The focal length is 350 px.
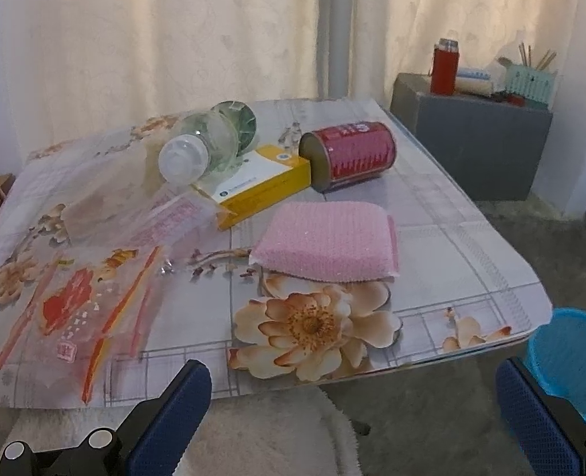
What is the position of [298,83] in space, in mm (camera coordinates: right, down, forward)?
(1, -522, 1109)

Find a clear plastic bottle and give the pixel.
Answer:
(204,149)

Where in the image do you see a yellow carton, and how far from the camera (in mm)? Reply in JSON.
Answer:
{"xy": [259, 189], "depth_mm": 334}

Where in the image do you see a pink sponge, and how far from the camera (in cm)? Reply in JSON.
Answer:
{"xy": [327, 241], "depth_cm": 28.2}

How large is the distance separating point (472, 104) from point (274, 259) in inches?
38.36

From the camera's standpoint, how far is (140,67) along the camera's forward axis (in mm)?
1013

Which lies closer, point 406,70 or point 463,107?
point 463,107

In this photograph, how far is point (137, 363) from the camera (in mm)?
218

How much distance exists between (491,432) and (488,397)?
83 millimetres

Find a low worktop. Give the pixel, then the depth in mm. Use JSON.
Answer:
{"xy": [466, 258], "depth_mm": 276}

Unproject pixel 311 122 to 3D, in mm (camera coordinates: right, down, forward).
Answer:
(24, -180, 525)

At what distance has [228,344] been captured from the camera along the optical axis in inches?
9.03

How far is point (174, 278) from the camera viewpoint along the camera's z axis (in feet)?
0.926

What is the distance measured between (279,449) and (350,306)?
116mm

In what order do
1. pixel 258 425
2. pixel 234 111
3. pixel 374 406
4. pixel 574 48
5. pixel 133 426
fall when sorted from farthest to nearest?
pixel 574 48 > pixel 374 406 > pixel 234 111 > pixel 258 425 > pixel 133 426

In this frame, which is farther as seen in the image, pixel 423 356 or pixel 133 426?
pixel 423 356

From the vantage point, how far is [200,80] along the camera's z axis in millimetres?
1042

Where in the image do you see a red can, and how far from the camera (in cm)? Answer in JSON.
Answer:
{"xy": [350, 154], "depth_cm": 33.6}

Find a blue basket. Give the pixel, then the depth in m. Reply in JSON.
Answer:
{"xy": [582, 367], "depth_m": 0.478}

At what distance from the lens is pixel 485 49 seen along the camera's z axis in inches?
42.38

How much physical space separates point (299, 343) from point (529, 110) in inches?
45.97

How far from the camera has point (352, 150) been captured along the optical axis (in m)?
0.336

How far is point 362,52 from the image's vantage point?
3.302 ft
